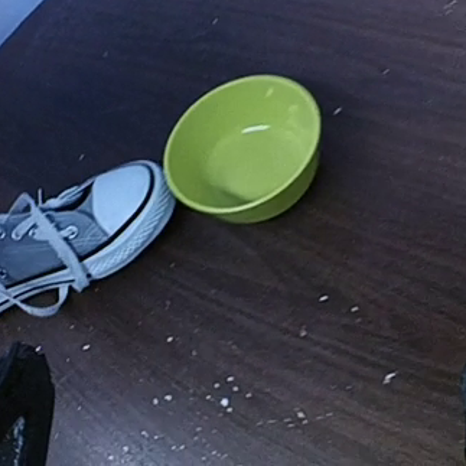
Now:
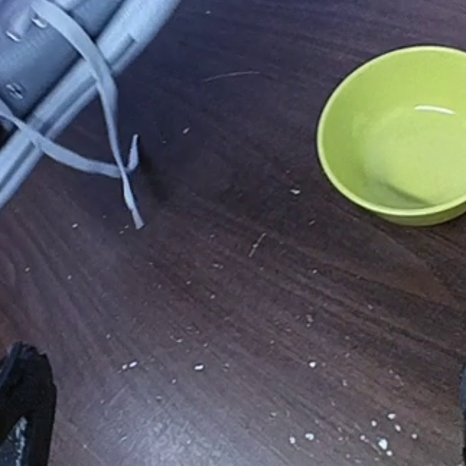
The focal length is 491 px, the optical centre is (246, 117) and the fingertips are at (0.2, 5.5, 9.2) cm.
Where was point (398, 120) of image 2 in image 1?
[232, 140]
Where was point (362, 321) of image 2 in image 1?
[207, 302]
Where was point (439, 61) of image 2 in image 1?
[264, 87]
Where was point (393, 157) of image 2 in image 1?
[226, 170]
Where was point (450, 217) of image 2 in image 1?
[274, 213]
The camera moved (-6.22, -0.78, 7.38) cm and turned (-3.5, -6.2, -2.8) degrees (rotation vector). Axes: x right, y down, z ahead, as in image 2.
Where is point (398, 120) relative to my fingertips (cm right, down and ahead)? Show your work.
In image 1: (232, 140)
Lens distortion: small
Corrected for the turn = (232, 140) rotated by (3.5, 6.2, 2.8) degrees = (285, 111)
Parallax in x = 285 - 398 = -113 px
Pixels from centre = 285 - 246 = 39 px
Depth = (focal length * move right - pixels from centre * move ahead) / parallax = (491 * (-6.22) - 39 * 7.38) / (-113) = (-3054.02 - 287.82) / (-113) = -3341.84 / (-113) = 29.6 cm
Right of the camera: about 9.5 cm
Down from the camera: about 0.2 cm
Offset = (right, down, depth) - fingertips = (9.5, 0.2, 29.6) - (0.2, 5.5, 9.2) = (9.3, -5.3, 20.4) cm
Between the fingers? no
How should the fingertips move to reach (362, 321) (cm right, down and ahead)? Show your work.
In image 1: (207, 302)
Lens distortion: too large to triangulate
Estimated depth: about 25.3 cm
Right of the camera: about 6.5 cm
Down from the camera: about 11.4 cm
Offset = (right, down, depth) - fingertips = (6.5, 11.4, 25.3) - (0.2, 5.5, 9.2) = (6.3, 5.9, 16.1) cm
Between the fingers? no
